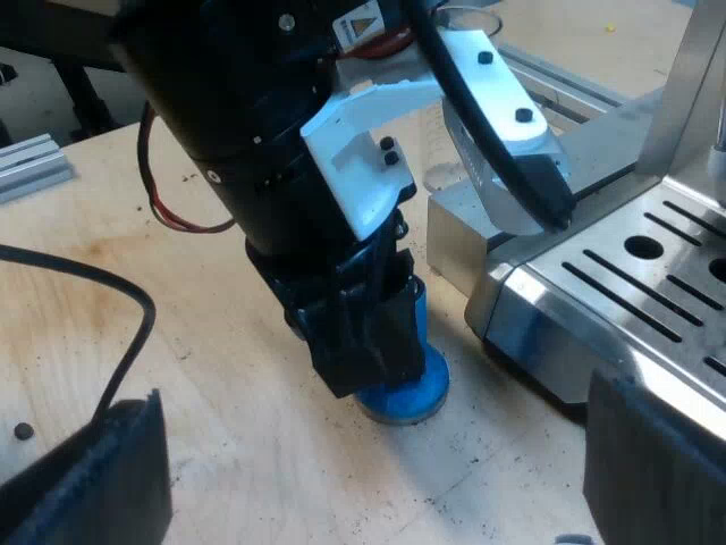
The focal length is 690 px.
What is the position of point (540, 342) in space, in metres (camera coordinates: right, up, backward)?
(0.081, -0.028, -0.335)

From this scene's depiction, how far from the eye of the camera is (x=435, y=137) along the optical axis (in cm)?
46.6

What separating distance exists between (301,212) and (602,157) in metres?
0.25

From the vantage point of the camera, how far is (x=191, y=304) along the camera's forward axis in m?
0.42

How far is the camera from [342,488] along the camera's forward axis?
322 millimetres

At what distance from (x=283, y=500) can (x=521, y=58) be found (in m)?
0.43

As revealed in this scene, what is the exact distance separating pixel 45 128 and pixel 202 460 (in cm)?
193.4

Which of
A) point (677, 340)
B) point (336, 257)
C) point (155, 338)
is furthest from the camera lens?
point (155, 338)

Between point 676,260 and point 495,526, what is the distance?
158 millimetres

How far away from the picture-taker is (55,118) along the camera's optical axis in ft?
6.65

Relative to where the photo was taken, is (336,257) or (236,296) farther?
(236,296)

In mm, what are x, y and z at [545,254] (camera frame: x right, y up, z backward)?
(87, 15, -353)

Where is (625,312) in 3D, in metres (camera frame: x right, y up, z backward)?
(0.116, -0.013, -0.320)

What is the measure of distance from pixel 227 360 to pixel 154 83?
0.665 ft

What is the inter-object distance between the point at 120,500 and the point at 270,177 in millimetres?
164

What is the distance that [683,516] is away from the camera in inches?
3.21

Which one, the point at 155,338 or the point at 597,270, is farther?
the point at 155,338

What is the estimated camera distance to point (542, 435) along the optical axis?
34.0 cm

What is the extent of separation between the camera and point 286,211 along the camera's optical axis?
24.7 centimetres

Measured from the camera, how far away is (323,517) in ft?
1.02

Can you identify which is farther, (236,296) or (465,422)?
(236,296)

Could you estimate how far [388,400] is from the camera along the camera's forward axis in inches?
13.53

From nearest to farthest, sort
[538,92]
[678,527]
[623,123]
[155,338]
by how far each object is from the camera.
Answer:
[678,527] < [155,338] < [623,123] < [538,92]
